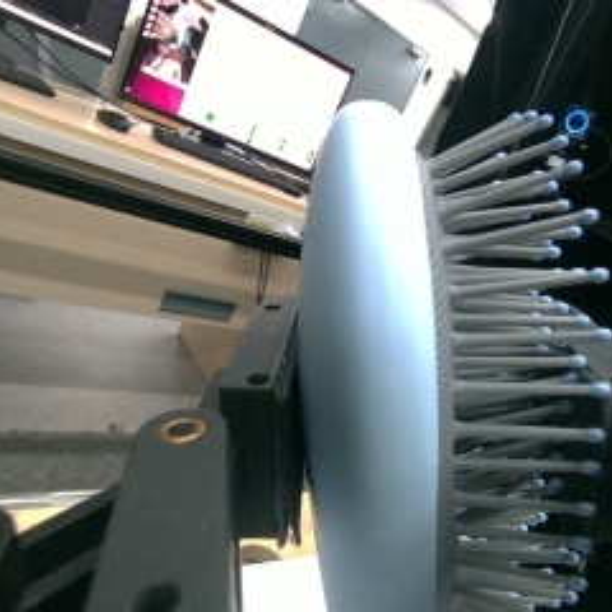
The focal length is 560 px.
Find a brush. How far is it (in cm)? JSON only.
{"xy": [404, 495], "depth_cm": 7.1}
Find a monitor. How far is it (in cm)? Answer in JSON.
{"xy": [225, 75], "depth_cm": 158.5}
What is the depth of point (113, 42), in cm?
145.9
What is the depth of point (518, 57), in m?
1.285
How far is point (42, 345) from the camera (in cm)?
169.9
